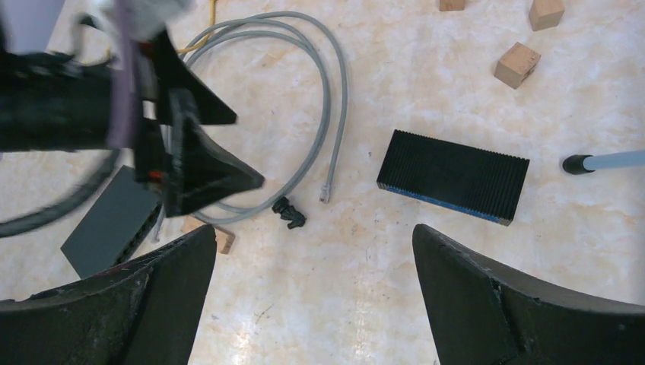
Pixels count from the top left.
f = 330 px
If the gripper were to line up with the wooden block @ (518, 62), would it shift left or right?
right

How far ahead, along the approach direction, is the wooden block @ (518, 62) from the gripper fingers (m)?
0.244

